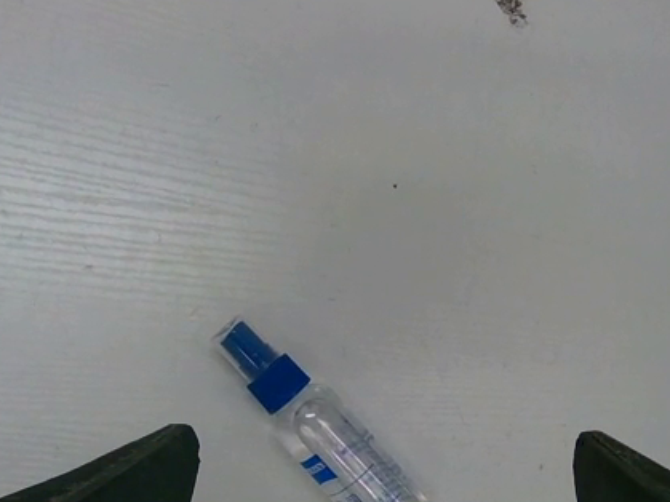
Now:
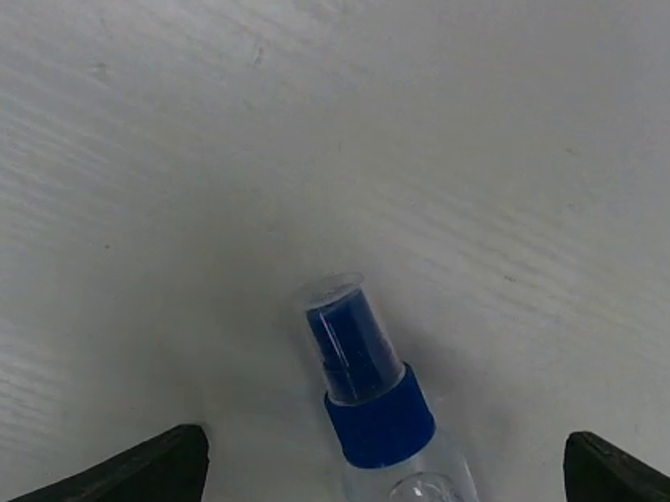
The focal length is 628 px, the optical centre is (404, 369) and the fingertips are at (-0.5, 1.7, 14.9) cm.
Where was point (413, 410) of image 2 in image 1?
[291, 369]
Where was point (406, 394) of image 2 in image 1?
[284, 362]
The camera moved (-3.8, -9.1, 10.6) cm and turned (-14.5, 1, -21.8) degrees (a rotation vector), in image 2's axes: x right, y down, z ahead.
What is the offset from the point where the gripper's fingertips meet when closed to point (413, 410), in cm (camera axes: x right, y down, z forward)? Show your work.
In image 1: (291, 369)
Lens distortion: small
Corrected for the turn = (291, 369) rotated by (14.5, -1, 21.8) degrees = (314, 163)
Shift in y = 163 - 410 = -247 px
Pixels from centre = 163 - 369 = -206 px
Depth = (focal length * move down - pixels from centre * move ahead) / shift = (628 * (-9.1) - (-206) * 10.6) / (-247) = (-5714.8 - (-2183.6)) / (-247) = -3531.2 / (-247) = 14.3 cm
Right of the camera = (x - centre x) * depth / focal length = (413 - 404) * 14.3 / 628 = 0.2 cm
Down from the camera = (y - centre y) * depth / focal length = (410 - 369) * 14.3 / 628 = 0.9 cm
Offset = (right, down, depth) - fingertips = (0.2, 0.9, 14.3) - (-0.5, 1.7, 14.9) = (0.7, -0.8, -0.6) cm
Would the fingertips close on that exact spot? yes
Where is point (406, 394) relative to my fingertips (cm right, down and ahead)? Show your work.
In image 1: (284, 362)
Lens distortion: small
Corrected for the turn = (284, 362) rotated by (14.5, -1, 21.8) degrees = (310, 153)
Shift in y = 153 - 394 = -241 px
Pixels from centre = 153 - 369 = -216 px
Depth = (focal length * move down - pixels from centre * move ahead) / shift = (628 * (-9.1) - (-216) * 10.6) / (-241) = (-5714.8 - (-2289.6)) / (-241) = -3425.2 / (-241) = 14.2 cm
Right of the camera = (x - centre x) * depth / focal length = (406 - 404) * 14.2 / 628 = 0.0 cm
Down from the camera = (y - centre y) * depth / focal length = (394 - 369) * 14.2 / 628 = 0.6 cm
Offset = (right, down, depth) - fingertips = (0.0, 0.6, 14.2) - (-0.5, 1.7, 14.9) = (0.5, -1.1, -0.7) cm
Would the fingertips close on that exact spot? maybe
